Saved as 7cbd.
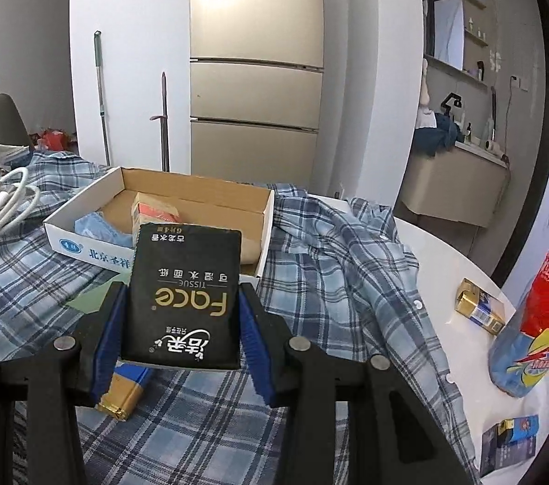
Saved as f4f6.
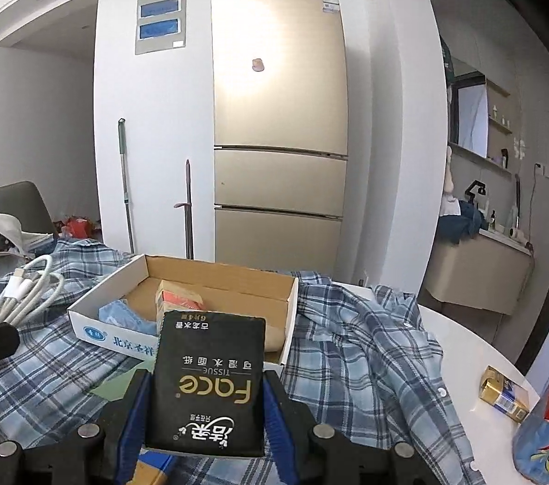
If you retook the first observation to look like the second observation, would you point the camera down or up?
up
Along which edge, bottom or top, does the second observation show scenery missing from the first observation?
top
